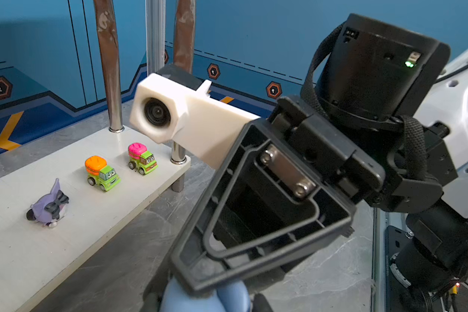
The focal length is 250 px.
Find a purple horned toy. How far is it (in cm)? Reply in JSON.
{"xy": [46, 211], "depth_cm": 30.2}
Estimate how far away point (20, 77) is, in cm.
54.1
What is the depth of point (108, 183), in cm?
37.8
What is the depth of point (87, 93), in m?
0.703
